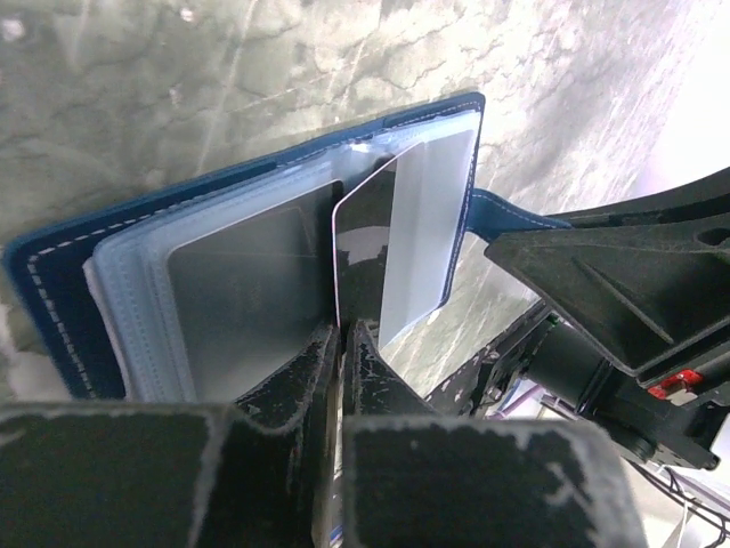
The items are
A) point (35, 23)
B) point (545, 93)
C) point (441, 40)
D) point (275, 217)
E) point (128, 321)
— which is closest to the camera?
point (35, 23)

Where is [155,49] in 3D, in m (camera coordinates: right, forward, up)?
(-0.039, 0.083, 0.043)

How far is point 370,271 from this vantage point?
0.509ft

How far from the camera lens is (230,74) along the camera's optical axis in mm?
96

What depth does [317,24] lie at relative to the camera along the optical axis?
0.11 m

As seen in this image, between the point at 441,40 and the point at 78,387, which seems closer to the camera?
the point at 78,387

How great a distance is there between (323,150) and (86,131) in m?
0.06

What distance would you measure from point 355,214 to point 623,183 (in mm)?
433

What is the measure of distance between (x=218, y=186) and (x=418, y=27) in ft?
0.26

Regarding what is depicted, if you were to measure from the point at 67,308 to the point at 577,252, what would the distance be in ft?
0.56

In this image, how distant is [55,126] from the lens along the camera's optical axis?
0.252 ft

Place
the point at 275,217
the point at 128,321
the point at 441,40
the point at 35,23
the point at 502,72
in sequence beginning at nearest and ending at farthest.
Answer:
1. the point at 35,23
2. the point at 128,321
3. the point at 275,217
4. the point at 441,40
5. the point at 502,72

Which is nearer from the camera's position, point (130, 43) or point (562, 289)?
point (130, 43)

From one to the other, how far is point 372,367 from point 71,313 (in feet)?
0.21

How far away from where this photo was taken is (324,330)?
137 millimetres

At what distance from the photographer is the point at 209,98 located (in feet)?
0.31

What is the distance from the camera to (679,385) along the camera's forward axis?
0.561 feet

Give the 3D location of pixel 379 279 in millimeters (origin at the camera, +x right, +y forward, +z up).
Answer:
(5, 163, -1)

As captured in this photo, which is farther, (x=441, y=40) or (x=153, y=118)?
(x=441, y=40)

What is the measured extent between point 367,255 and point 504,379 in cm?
28.5

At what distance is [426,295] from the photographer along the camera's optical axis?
20.2cm

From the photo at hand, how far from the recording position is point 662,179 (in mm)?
558

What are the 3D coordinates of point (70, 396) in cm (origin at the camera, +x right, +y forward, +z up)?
(-6.5, 9.8, -2.6)
